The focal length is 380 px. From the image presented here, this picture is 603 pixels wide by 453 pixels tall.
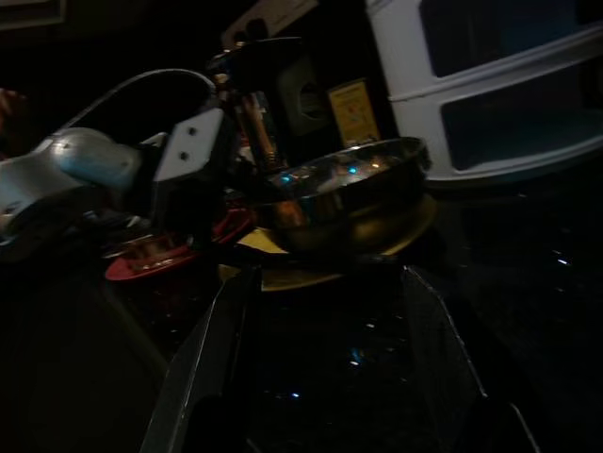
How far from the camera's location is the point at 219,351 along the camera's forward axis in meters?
0.072

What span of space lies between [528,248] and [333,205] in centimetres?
13.6

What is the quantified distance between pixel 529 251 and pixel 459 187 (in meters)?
0.172

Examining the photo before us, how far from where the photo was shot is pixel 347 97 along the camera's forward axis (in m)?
0.675

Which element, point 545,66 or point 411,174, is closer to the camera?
point 411,174

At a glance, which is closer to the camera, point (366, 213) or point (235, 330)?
point (235, 330)

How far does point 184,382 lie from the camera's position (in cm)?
6.7

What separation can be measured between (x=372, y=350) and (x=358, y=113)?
1.776 feet

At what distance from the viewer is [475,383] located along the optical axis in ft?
0.216

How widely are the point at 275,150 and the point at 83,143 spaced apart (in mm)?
419

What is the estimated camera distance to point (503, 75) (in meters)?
0.355

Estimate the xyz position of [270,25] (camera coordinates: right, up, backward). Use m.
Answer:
(-0.068, 0.445, -0.872)

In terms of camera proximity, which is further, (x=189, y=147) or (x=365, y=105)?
(x=365, y=105)

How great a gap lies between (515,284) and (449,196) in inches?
7.39

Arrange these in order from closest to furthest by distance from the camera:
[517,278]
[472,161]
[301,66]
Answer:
[517,278] → [472,161] → [301,66]

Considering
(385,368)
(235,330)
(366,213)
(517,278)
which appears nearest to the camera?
(235,330)

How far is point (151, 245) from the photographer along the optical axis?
0.473m

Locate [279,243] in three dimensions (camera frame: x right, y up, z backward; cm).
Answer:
(-1.8, -1.9, -31.7)

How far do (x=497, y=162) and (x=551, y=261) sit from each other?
0.190 metres

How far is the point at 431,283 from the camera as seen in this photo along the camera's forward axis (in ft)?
0.302

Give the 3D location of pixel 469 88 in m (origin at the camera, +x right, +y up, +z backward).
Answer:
(0.165, 0.128, -0.370)

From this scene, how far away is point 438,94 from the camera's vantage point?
38.9 centimetres

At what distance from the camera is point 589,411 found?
0.456 feet
